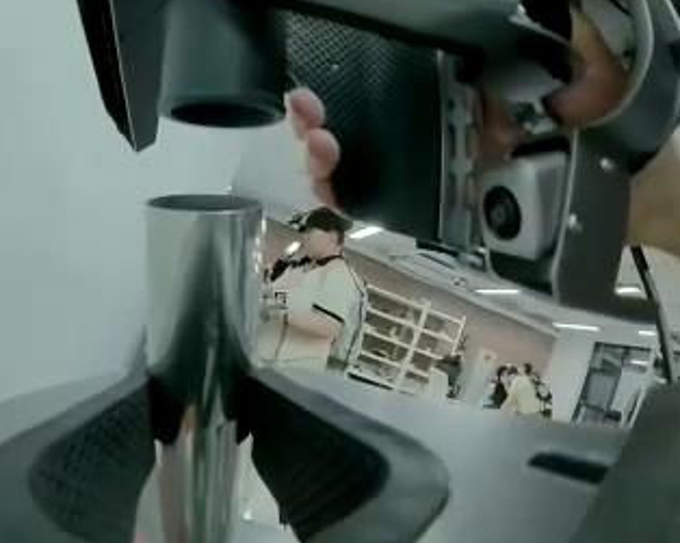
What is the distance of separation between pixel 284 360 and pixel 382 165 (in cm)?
127.2

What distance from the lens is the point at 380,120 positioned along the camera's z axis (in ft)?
0.478

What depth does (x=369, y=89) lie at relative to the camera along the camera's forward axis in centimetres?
14.2

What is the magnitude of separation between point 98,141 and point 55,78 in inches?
5.25

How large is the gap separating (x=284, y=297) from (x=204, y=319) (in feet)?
4.118

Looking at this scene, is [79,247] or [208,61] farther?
[79,247]

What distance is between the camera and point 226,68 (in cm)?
7.6

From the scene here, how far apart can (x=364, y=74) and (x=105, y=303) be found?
69.2cm

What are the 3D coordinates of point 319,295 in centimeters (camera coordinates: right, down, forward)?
(-7.8, 9.5, 133.5)

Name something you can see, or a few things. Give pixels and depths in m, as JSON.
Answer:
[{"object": "steel wand", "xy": [202, 360], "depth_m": 0.064}]

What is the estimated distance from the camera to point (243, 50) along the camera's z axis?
0.253 feet

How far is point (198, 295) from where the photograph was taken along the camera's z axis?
0.195 feet

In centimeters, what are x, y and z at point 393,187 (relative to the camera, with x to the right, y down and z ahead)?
(2.5, -3.8, 15.3)

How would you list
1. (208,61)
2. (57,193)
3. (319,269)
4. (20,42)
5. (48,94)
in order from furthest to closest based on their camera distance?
1. (319,269)
2. (57,193)
3. (48,94)
4. (20,42)
5. (208,61)

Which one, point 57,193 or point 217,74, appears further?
point 57,193

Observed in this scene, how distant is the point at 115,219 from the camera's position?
468mm

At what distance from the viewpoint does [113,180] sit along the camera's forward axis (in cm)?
39.9

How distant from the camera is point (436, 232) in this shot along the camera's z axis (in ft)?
0.528
